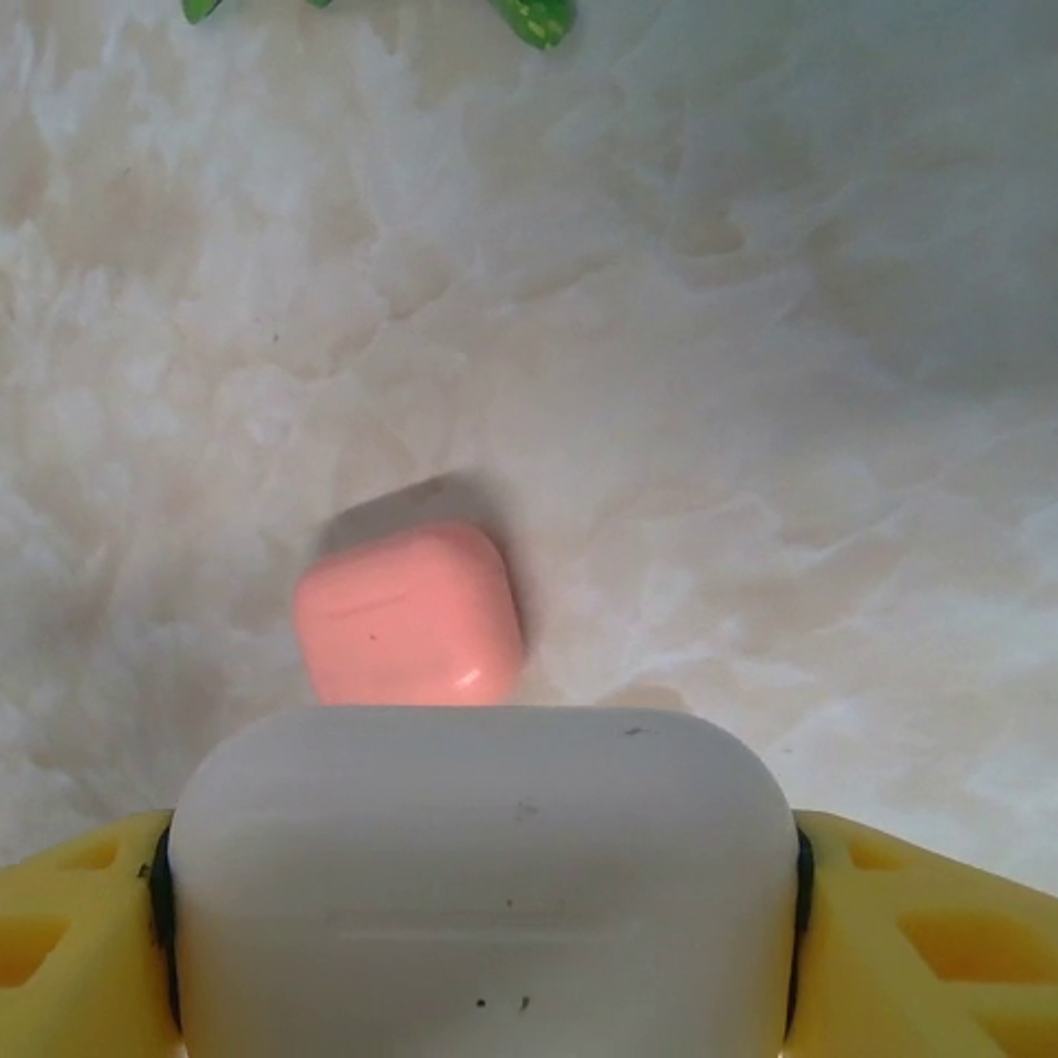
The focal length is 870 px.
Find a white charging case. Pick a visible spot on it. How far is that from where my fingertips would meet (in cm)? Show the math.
Where the fingertips would meet: at (484, 865), depth ≈ 9.3 cm
White charging case: at (413, 882), depth ≈ 7.4 cm
Ahead = object depth − fingertip depth = 7.4 − 9.3 = -1.9 cm
Right of the fingertips ≈ -0.6 cm
Down from the fingertips ≈ -0.6 cm
Total distance = √(ahead² + right² + down²) = √((-1.9)² + (-0.6)² + (-0.6)²) = 2.1 cm
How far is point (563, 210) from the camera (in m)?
0.189
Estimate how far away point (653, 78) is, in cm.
17.6
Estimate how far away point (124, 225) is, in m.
0.268
